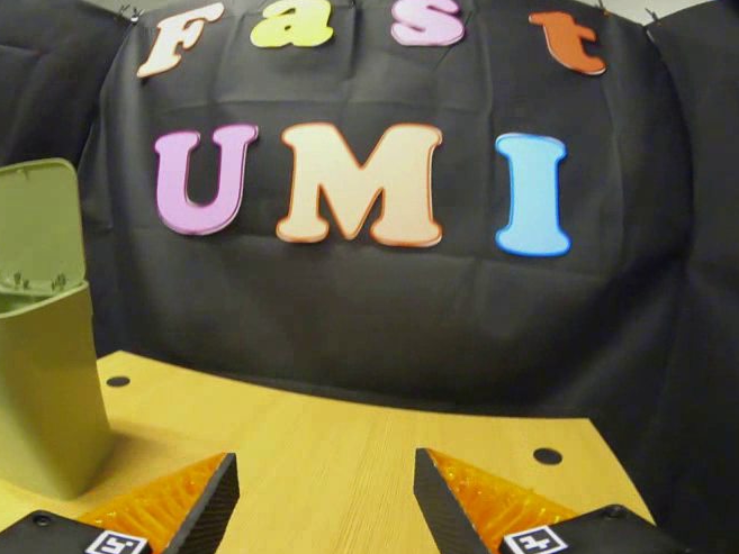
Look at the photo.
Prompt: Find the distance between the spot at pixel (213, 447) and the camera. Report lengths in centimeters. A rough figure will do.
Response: 48 cm

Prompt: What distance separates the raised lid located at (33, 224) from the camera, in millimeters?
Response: 364 mm

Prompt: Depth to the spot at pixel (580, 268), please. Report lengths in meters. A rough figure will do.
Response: 0.75 m

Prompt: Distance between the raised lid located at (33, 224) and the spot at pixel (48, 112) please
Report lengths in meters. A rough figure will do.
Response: 0.95 m

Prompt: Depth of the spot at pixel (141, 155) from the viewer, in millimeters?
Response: 945 mm

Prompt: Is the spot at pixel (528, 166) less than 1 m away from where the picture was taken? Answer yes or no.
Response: yes

